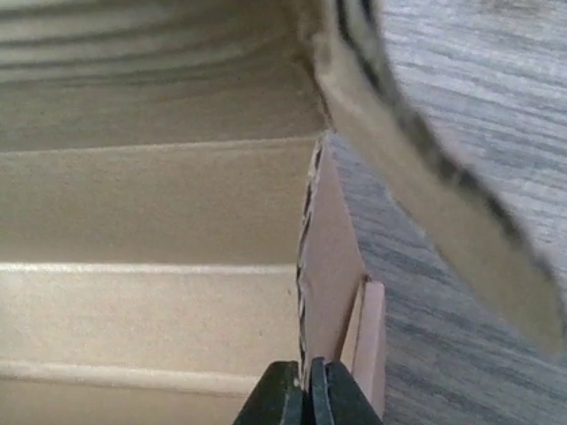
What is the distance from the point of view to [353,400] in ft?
0.25

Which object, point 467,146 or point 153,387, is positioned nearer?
point 153,387

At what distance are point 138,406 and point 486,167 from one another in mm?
153

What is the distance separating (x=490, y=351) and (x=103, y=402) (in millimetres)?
132

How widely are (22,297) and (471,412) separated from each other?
15.1 cm

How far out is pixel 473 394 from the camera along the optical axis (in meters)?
0.17

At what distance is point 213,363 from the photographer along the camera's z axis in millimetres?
171

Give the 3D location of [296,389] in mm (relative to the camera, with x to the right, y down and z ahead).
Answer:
(2, 27, 82)

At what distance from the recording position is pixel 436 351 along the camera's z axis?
176mm

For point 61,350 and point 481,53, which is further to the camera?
point 481,53

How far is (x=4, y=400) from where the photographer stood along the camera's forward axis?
18.8cm

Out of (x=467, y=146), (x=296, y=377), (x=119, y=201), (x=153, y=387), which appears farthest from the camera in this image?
(x=467, y=146)

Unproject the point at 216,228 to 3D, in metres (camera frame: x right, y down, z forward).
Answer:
(-0.017, 0.004, 0.136)

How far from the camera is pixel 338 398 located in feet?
0.26

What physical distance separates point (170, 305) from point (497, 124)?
14.3 cm

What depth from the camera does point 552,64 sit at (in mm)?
214

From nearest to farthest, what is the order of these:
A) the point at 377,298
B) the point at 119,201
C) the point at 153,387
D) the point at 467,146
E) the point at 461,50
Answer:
the point at 119,201 → the point at 377,298 → the point at 153,387 → the point at 467,146 → the point at 461,50

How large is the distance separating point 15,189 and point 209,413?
92 mm

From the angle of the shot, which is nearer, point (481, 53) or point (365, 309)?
point (365, 309)

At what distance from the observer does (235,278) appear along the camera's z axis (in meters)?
0.15

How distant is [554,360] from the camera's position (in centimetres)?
16.7

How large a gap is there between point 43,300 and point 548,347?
16.6 centimetres

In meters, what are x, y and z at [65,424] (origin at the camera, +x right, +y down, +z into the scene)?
(-0.073, 0.071, 0.178)
